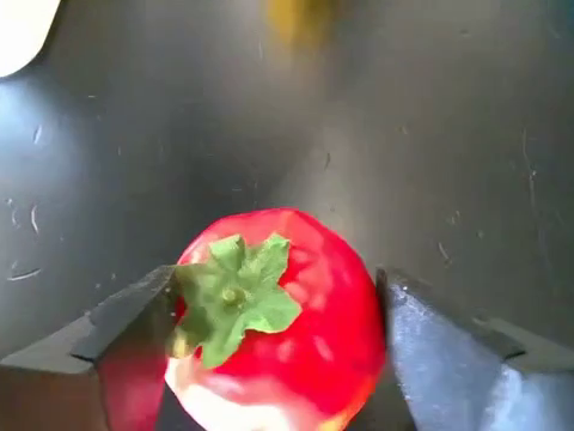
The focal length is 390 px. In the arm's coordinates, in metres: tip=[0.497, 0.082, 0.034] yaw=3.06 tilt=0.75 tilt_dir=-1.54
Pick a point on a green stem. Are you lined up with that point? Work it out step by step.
Green stem: pixel (232, 297)
Going straight down, the gripper lands at: (279, 286)
Error right in the image ≈ -0.010 m
Error up in the image ≈ -0.007 m
Image right, in the arm's axes = (cos(yaw), sin(yaw)) = (cos(3.06), sin(3.06)) = (-0.997, 0.082)
Image up, in the arm's axes = (-sin(yaw), cos(yaw)) = (-0.082, -0.997)
Move = error right * image right + error up * image up = -0.010 * (-0.997, 0.082) + (-0.007) * (-0.082, -0.997) = (0.011, 0.006) m
New position = tip + move = (0.497, 0.082) + (0.011, 0.006) = (0.508, 0.088) m
Length of the move = sqrt(0.011^2 + 0.006^2) = 0.013 m
Lined up (within 0.02 m)? 0.013 < 0.02, so yes
